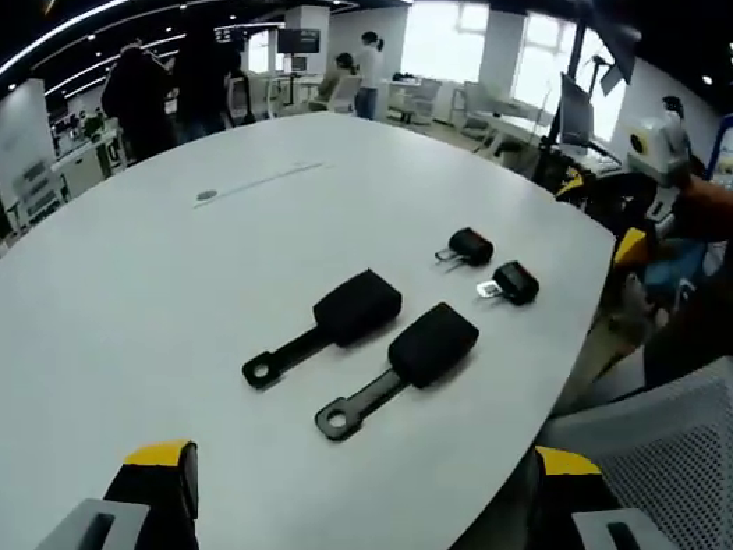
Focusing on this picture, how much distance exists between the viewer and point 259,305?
0.28m

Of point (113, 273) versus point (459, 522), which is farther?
point (113, 273)

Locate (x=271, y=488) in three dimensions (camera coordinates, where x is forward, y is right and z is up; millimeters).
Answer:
(157, -66, -145)

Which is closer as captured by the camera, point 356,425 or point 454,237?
point 356,425

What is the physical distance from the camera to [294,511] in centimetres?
14.7

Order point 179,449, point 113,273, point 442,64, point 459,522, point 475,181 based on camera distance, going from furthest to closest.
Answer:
1. point 442,64
2. point 475,181
3. point 113,273
4. point 459,522
5. point 179,449

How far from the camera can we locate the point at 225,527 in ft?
0.42

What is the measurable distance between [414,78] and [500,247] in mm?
4149

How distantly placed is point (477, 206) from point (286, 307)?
386mm

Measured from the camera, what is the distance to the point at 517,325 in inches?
11.56

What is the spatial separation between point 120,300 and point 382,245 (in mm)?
342

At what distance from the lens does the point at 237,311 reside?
0.28 metres

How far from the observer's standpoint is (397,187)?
1.697 feet

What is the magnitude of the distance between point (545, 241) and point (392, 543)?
0.49 m

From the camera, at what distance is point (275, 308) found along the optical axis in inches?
11.09

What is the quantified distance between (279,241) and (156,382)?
0.22 meters

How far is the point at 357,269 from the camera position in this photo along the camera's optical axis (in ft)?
1.10

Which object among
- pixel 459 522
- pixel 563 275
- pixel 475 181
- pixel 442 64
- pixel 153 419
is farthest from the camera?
pixel 442 64

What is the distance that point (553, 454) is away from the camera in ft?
0.25

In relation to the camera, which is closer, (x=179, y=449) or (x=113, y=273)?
(x=179, y=449)

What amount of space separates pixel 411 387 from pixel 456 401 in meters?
0.04

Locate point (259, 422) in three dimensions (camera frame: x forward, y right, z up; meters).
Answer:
(0.194, -0.081, -0.111)

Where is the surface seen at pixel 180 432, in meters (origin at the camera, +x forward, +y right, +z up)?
(0.175, -0.148, -0.121)
